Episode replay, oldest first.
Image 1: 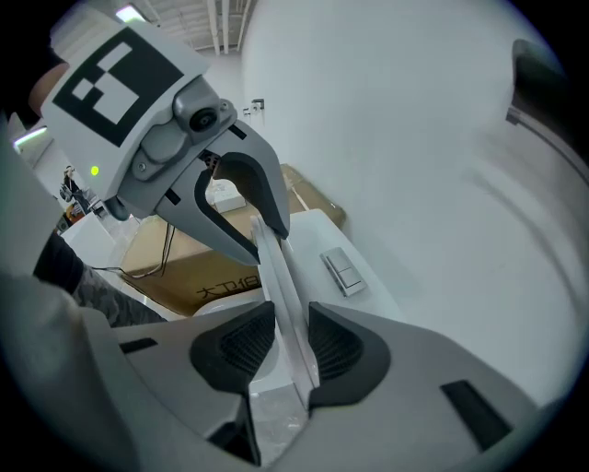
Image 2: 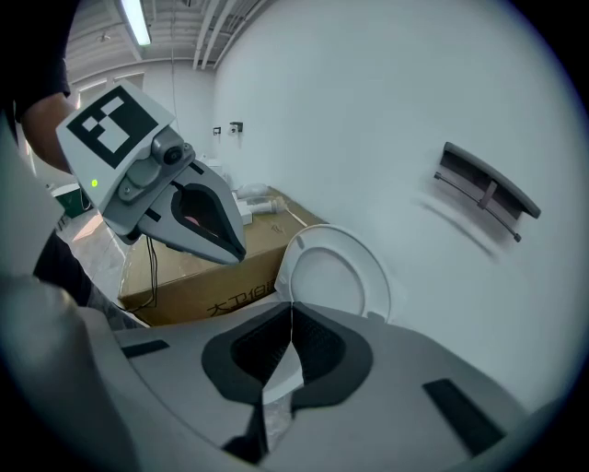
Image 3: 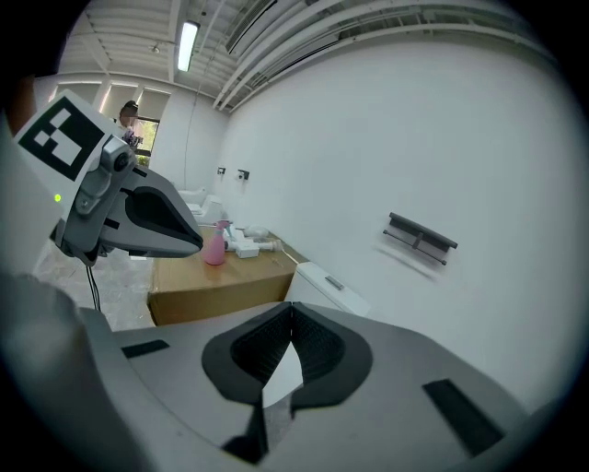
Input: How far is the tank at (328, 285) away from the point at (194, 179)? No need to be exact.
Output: Around 3.78 m, point to point.
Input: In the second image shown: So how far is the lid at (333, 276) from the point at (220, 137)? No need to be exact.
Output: I'd say 2.59 m.
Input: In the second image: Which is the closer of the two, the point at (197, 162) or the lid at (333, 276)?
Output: The point at (197, 162), it seems.
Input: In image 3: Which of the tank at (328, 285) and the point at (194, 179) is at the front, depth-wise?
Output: The tank at (328, 285) is closer.
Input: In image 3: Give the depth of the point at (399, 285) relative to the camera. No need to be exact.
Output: It's roughly 0.54 m from the lens.
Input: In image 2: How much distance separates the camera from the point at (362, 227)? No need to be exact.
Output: I'd say 0.53 m.
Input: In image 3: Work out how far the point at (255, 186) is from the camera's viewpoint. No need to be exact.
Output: Looks like 1.46 m.
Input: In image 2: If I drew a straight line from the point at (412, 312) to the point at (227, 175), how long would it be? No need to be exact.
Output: approx 2.30 m
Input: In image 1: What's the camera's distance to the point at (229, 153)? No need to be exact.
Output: About 0.09 m from the camera.
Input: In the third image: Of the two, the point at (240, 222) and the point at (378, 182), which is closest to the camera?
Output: That's the point at (378, 182).
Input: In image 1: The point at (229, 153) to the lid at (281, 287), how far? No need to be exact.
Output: I'd say 0.12 m.
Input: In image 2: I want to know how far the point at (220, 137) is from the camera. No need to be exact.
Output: Maybe 1.83 m.
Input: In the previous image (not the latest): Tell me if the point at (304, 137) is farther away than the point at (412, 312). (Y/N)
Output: Y
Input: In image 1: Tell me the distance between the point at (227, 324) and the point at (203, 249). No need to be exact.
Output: Approximately 0.37 m.
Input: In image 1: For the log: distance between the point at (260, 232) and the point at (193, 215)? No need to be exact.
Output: Around 0.07 m, point to point.
